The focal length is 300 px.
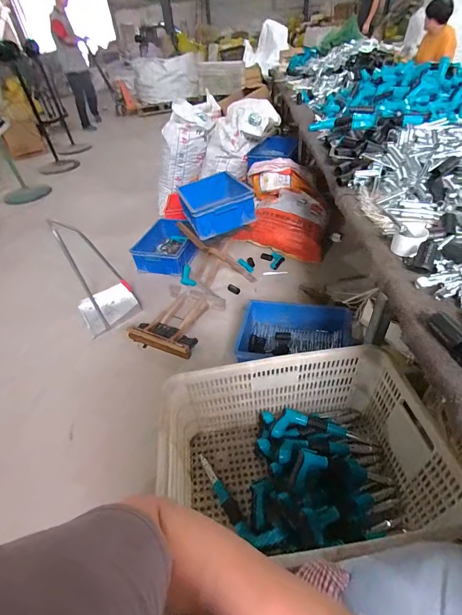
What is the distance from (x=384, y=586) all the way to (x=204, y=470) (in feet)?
1.98

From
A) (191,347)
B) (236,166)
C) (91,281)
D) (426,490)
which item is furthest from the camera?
(236,166)

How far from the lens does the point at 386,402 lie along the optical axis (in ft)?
2.69

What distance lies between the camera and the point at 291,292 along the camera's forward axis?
58.02 inches

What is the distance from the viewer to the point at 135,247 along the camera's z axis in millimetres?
1708

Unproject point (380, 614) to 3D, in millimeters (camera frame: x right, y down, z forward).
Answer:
(184, 379, 373)

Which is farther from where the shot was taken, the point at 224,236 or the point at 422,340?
the point at 224,236

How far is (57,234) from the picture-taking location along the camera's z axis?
44.85 inches

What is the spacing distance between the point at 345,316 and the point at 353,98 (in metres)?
1.23

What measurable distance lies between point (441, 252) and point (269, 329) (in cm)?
75.5

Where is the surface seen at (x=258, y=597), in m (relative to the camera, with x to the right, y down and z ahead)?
(0.023, 0.237, 0.247)

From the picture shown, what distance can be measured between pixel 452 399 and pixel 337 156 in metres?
0.94

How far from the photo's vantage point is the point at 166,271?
160.9cm

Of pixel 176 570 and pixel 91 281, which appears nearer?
pixel 176 570

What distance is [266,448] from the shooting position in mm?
838

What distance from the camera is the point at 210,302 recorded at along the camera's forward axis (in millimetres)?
1419

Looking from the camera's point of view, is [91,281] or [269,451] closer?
[269,451]

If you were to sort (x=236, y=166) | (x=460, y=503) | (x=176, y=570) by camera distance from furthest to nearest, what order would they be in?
(x=236, y=166) > (x=460, y=503) > (x=176, y=570)

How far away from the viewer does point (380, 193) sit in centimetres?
87.8

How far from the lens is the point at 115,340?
1.35m

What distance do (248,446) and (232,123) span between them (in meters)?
1.79

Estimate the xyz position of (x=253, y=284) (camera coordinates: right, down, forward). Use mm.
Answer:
(114, -116, 1546)

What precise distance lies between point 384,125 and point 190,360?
1124mm
